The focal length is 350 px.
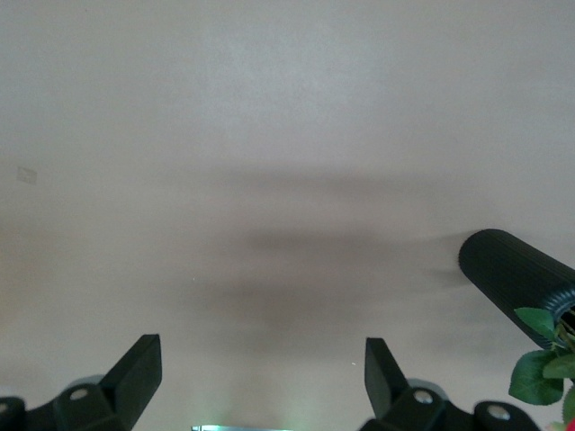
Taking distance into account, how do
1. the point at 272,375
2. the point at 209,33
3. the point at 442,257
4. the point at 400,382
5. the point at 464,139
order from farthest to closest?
the point at 272,375 > the point at 442,257 > the point at 464,139 > the point at 209,33 > the point at 400,382

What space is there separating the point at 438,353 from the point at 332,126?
1.454 feet

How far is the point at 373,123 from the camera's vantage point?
51.6 cm

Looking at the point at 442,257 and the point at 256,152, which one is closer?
the point at 256,152

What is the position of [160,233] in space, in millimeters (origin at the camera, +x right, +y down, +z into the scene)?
(-207, 29, 568)

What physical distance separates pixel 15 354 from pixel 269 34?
713mm

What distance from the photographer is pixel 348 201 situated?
1.799 ft

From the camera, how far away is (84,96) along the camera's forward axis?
0.513 m

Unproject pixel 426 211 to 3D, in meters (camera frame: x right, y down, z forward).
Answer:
(0.220, -0.007, 0.550)

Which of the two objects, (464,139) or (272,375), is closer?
(464,139)

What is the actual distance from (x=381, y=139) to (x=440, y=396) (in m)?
0.460

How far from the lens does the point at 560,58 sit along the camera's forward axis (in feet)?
1.598

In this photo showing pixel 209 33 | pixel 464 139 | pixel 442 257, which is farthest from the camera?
pixel 442 257

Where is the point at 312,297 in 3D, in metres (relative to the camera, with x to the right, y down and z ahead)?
(0.043, 0.140, 0.594)

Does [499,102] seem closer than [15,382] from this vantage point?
Yes

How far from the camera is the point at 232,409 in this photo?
0.661 metres

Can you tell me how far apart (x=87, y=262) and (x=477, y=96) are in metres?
0.668

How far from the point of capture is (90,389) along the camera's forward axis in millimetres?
118

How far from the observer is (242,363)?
632 mm

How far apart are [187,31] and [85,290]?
0.454 m

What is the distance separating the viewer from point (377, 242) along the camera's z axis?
56.6cm

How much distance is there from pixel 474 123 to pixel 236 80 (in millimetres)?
358

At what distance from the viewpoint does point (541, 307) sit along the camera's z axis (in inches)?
15.08
